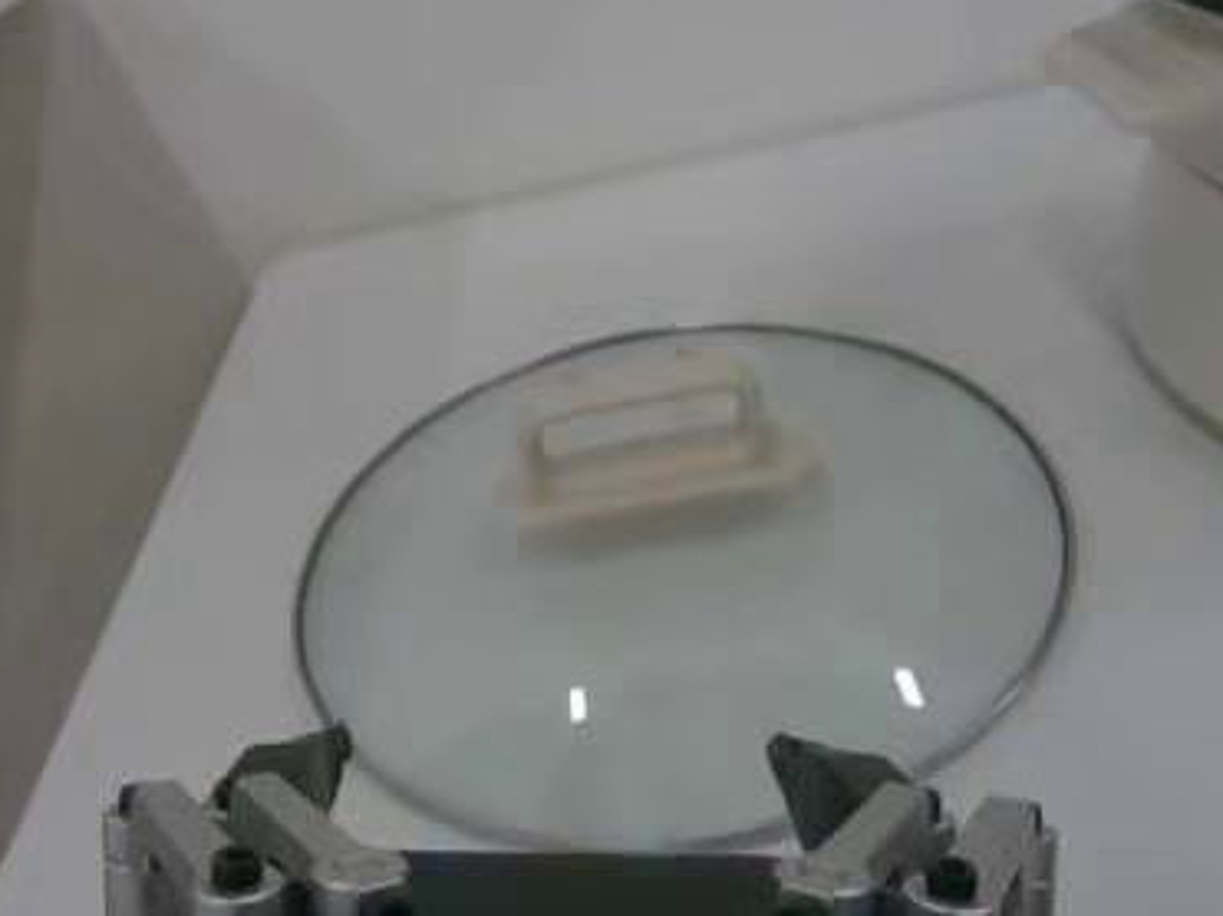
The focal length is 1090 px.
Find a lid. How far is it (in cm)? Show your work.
Location: (684, 588)
Endpoints: (301, 586), (1063, 586)
Size in pixels = 1063 - 301 = 762 px
Physical size ~ 27.3 cm
Depth = focal length * physical size / size in pixels = 1090 * 27.3 / 762 = 39.1 cm
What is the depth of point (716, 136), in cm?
67.3
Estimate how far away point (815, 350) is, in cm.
47.6
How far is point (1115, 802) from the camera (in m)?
0.286
